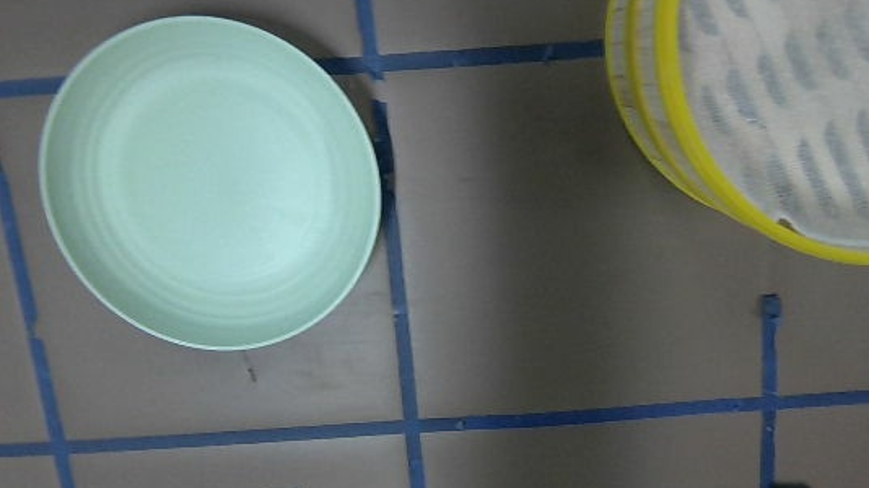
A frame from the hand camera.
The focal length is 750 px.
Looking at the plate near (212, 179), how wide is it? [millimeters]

About 201 millimetres.

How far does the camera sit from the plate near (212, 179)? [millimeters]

About 465 millimetres.

